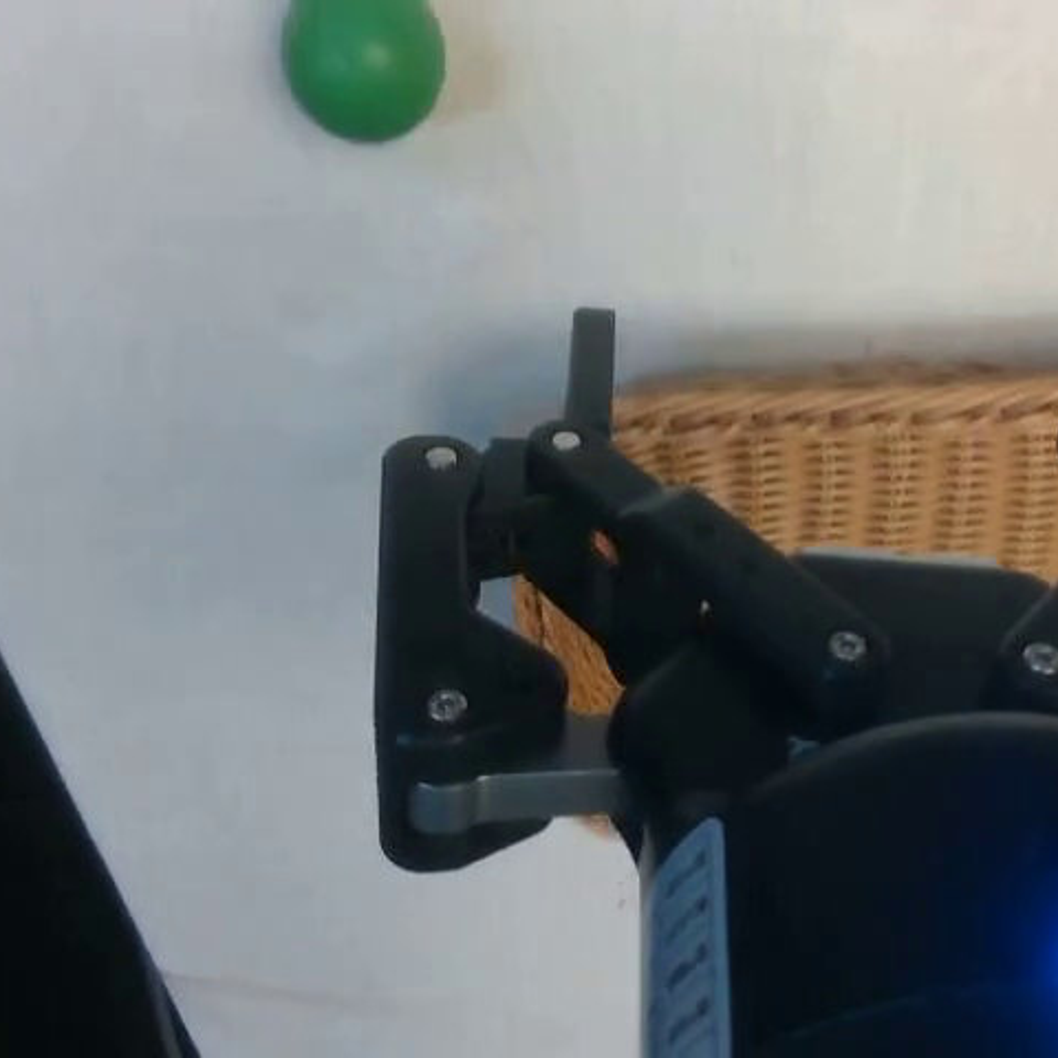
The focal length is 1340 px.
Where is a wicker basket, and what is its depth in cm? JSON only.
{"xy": [922, 472], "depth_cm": 47.1}
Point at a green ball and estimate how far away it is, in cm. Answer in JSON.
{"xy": [364, 62], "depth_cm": 34.1}
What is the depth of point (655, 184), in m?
0.409
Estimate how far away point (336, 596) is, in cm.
50.8
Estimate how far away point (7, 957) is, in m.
1.310
